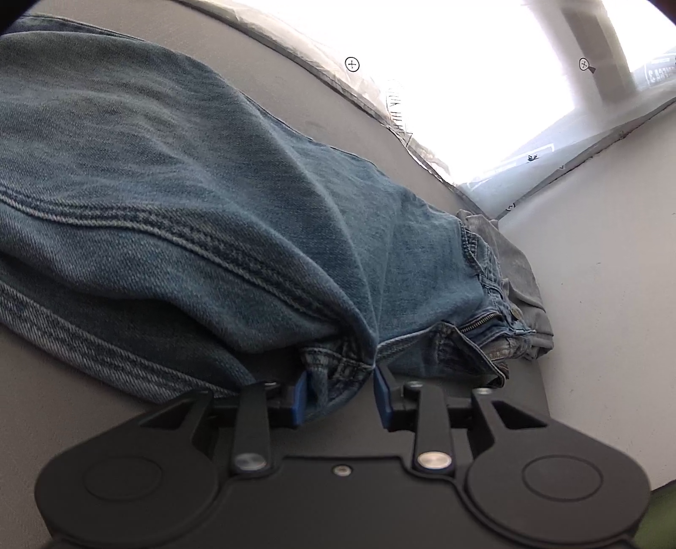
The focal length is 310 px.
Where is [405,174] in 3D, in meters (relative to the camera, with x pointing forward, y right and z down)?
(0.466, 0.093, -0.186)

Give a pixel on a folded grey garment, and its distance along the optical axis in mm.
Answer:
(516, 262), 530 mm

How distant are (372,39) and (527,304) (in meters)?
0.523

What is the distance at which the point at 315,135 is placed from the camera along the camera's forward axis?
322 millimetres

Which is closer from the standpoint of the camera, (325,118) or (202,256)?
(202,256)

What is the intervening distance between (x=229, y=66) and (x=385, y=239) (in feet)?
0.898

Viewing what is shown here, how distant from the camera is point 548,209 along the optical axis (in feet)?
2.033

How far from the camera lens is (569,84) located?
40.1 centimetres

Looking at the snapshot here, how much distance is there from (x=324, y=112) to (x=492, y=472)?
1.415ft

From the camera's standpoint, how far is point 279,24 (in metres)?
0.364

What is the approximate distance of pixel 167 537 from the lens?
32mm

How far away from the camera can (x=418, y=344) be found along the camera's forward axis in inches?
8.78

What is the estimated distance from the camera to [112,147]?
0.357ft

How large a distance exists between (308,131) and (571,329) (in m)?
0.582

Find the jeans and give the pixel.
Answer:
[190,199]

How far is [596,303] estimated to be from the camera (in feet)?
1.572

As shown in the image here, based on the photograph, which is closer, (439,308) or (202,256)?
(202,256)

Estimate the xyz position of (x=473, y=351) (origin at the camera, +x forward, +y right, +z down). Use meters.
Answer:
(0.251, 0.109, 0.050)

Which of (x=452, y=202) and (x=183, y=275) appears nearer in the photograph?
(x=183, y=275)
